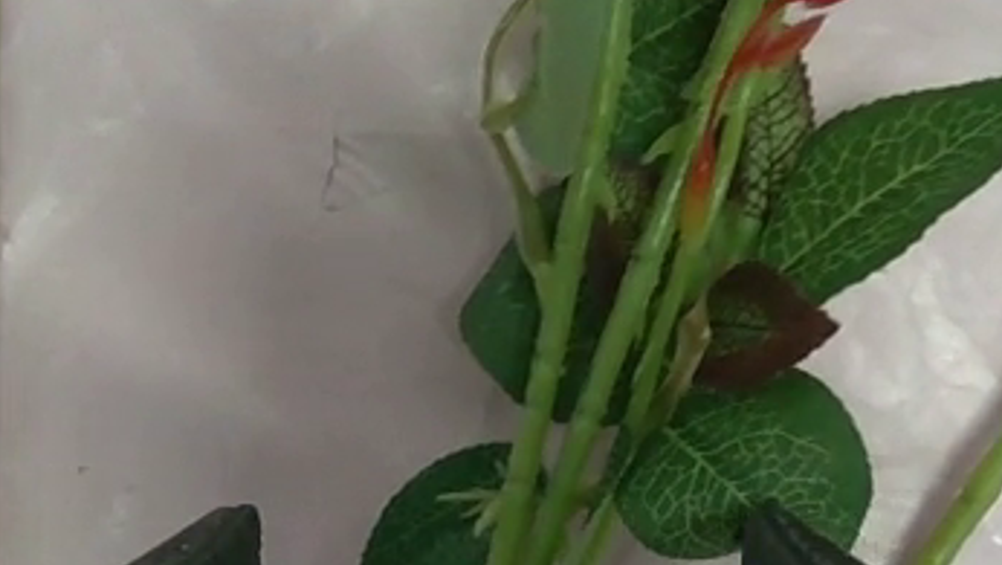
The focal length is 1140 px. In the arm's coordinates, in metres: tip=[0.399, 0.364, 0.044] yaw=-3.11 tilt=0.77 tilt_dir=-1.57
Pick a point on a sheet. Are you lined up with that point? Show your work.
Sheet: pixel (253, 212)
Going straight down, the gripper lands at: (496, 511)
Offset right in the image ≈ -0.035 m
Offset up in the image ≈ 0.042 m
Image right, in the arm's axes = (cos(yaw), sin(yaw)) = (cos(-3.11), sin(-3.11)) = (-1.000, -0.032)
Image up, in the arm's axes = (-sin(yaw), cos(yaw)) = (0.032, -1.000)
Move = offset right * image right + offset up * image up = -0.035 * (-1.000, -0.032) + 0.042 * (0.032, -1.000) = (0.036, -0.041) m
Target = tip + move = (0.399, 0.364) + (0.036, -0.041) = (0.435, 0.323) m
Length of the move = sqrt(0.036^2 + (-0.041)^2) = 0.055 m
Lined up (within 0.02 m)? 0.055 >= 0.02, so no
